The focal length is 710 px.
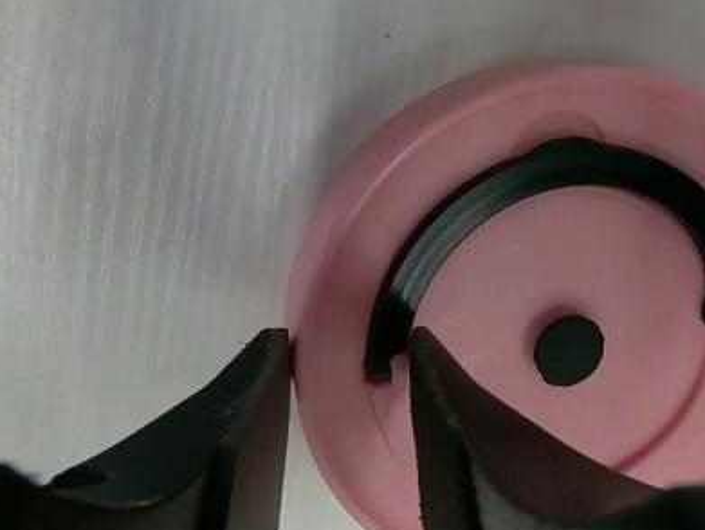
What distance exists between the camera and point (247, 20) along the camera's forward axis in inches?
5.63

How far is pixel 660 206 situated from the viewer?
152 mm

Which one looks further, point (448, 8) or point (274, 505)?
point (448, 8)

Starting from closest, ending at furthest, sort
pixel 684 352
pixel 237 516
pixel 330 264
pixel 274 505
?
pixel 237 516 < pixel 274 505 < pixel 330 264 < pixel 684 352

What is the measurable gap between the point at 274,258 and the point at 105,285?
0.123 feet

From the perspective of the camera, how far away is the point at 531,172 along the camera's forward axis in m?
0.143

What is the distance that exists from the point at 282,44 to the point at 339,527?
0.119 meters

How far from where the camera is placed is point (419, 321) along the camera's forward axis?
151 millimetres

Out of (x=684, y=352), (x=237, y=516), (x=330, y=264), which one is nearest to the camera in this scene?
(x=237, y=516)

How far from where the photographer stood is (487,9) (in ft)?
0.497

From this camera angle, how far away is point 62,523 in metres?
0.043

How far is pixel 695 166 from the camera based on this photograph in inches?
5.95

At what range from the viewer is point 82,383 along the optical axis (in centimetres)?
15.8

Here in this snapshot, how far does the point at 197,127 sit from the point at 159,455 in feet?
0.272

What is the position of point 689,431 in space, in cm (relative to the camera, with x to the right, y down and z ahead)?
(8.1, 4.0, 17.0)

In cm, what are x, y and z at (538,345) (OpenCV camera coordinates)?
(4.1, 1.8, 15.7)

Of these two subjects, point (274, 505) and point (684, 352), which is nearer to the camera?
point (274, 505)

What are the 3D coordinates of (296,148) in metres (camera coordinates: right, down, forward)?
(-0.012, -0.025, 0.152)

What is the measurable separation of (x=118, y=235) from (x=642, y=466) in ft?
0.440

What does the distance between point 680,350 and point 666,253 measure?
0.025 meters

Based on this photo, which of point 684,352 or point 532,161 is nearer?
point 532,161

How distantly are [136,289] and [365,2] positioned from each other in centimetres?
7.9

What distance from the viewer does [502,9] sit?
0.499 feet
